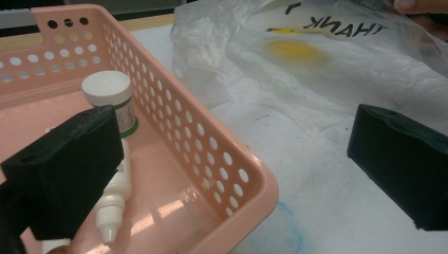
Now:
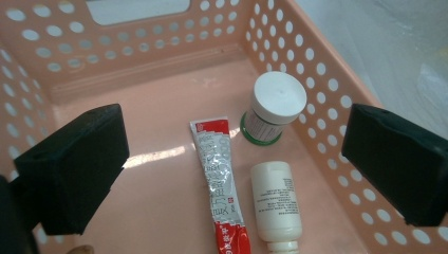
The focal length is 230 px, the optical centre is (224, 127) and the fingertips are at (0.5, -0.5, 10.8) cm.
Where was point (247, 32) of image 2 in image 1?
[110, 60]
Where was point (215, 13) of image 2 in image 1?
[72, 45]
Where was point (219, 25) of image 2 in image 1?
[82, 56]
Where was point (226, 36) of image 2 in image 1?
[94, 66]
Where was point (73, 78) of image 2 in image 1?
out of view
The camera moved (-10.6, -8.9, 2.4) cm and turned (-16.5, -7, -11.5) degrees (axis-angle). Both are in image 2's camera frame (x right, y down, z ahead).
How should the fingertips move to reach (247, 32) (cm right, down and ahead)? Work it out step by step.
Same point in image 1: (110, 60)
Lens distortion: small
With the camera's turn undone = (110, 60) rotated by (16.5, 7, 11.5) degrees = (153, -37)
Disparity in x = 153 - 247 = -94 px
Pixels from centre = 153 - 224 = -71 px
Depth = (focal length * move right - pixels from centre * move ahead) / disparity = (230 * (-10.6) - (-71) * 2.4) / (-94) = (-2438 - (-170.4)) / (-94) = -2267.6 / (-94) = 24.1 cm
Right of the camera = (x - centre x) * depth / focal length = (247 - 224) * 24.1 / 230 = 2.4 cm
Down from the camera = (y - centre y) * depth / focal length = (32 - 127) * 24.1 / 230 = -10.0 cm
Offset = (right, down, depth) - fingertips = (2.4, -10.0, 24.1) - (0.5, -0.5, 10.8) = (1.9, -9.5, 13.3) cm
Between the fingers? no
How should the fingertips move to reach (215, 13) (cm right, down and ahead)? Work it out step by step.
Same point in image 1: (72, 45)
Lens distortion: small
With the camera's turn undone = (72, 45) rotated by (16.5, 7, 11.5) degrees = (115, -62)
Disparity in x = 115 - 215 = -100 px
Pixels from centre = 115 - 224 = -109 px
Depth = (focal length * move right - pixels from centre * move ahead) / disparity = (230 * (-10.6) - (-109) * 2.4) / (-100) = (-2438 - (-261.6)) / (-100) = -2176.4 / (-100) = 21.8 cm
Right of the camera = (x - centre x) * depth / focal length = (215 - 224) * 21.8 / 230 = -0.9 cm
Down from the camera = (y - centre y) * depth / focal length = (13 - 127) * 21.8 / 230 = -10.8 cm
Offset = (right, down, depth) - fingertips = (-0.9, -10.8, 21.8) - (0.5, -0.5, 10.8) = (-1.4, -10.3, 11.0) cm
Between the fingers? no
